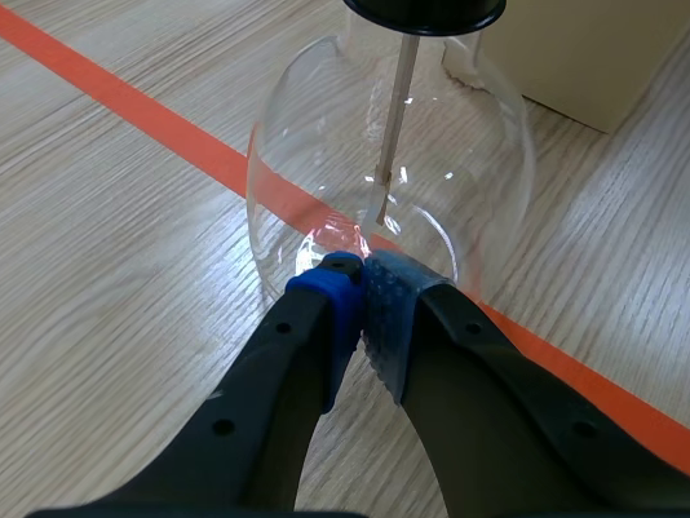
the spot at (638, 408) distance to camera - 18.6 centimeters
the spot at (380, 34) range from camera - 11.3 centimeters
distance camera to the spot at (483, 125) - 13.7 centimeters
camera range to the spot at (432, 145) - 13.5 centimeters
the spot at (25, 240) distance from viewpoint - 21.1 centimeters
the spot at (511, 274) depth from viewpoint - 21.6 centimeters
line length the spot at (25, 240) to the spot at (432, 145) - 17.9 centimeters
